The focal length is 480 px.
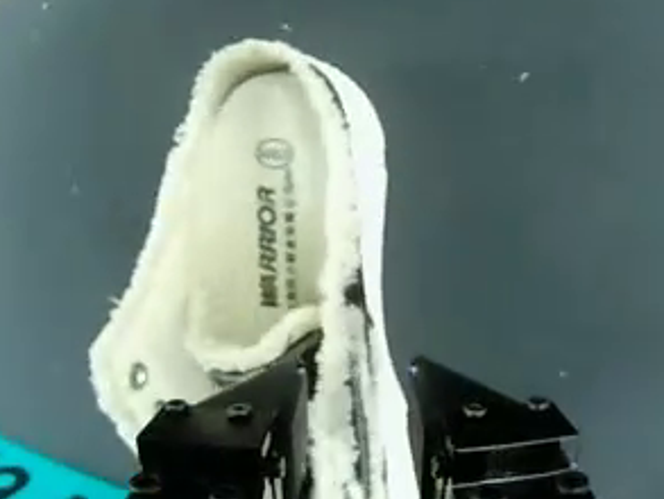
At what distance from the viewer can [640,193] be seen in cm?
17.1

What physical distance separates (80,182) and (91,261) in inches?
1.88

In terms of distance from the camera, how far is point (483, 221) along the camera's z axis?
0.635 feet

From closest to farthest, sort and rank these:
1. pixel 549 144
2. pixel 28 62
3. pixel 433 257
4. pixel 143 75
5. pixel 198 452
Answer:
pixel 198 452, pixel 549 144, pixel 433 257, pixel 143 75, pixel 28 62

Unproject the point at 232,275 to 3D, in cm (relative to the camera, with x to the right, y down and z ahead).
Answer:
(-3.6, 1.0, 17.3)

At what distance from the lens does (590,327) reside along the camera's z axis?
186 millimetres

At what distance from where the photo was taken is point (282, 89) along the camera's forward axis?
0.17 meters

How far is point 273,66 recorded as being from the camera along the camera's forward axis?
0.553ft

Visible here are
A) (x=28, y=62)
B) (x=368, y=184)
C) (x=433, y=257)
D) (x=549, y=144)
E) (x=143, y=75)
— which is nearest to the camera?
(x=368, y=184)

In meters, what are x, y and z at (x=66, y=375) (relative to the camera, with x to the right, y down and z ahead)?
(-0.184, 0.092, 0.291)

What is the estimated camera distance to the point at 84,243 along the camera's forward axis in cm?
26.3

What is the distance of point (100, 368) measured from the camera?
0.15 m

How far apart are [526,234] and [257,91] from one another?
12.4 centimetres

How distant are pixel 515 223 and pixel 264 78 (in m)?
0.12

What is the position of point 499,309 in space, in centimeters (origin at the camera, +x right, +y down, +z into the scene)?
(7.2, 2.7, 19.7)

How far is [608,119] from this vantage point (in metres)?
0.17

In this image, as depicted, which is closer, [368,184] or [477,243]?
[368,184]

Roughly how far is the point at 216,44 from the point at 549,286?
0.19m

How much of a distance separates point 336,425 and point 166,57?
7.80 inches

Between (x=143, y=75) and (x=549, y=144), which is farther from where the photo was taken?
(x=143, y=75)

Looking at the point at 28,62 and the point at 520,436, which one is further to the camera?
the point at 28,62

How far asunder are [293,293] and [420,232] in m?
0.06

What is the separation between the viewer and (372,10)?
0.19m
